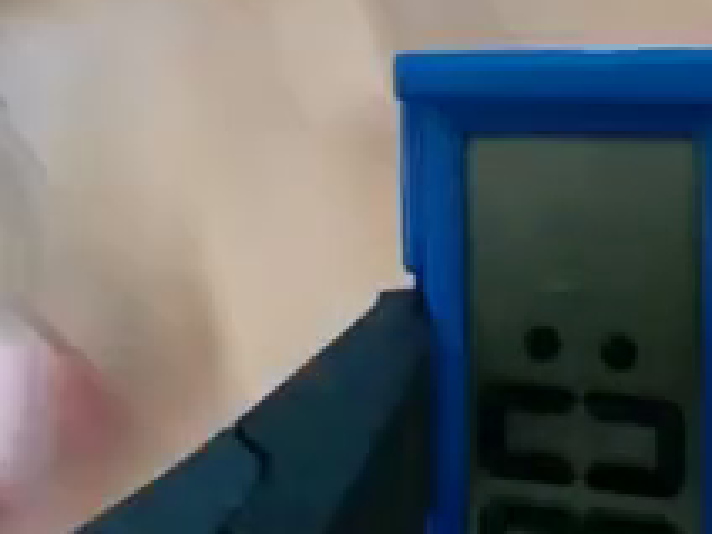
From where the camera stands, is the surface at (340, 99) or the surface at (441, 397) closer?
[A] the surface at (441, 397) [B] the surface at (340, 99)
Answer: A
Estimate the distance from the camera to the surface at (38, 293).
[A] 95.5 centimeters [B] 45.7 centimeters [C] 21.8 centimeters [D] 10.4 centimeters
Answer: B
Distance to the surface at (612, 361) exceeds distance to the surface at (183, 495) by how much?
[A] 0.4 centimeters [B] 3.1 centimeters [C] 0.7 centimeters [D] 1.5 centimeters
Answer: B
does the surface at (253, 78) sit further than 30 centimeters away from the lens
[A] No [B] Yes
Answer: B
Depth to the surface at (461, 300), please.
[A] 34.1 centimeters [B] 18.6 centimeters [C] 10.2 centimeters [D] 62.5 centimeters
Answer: C
